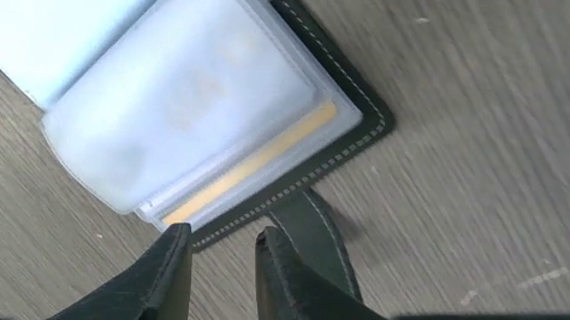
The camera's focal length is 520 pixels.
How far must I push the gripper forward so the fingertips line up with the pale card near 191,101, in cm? About 4.7 cm, forward only.
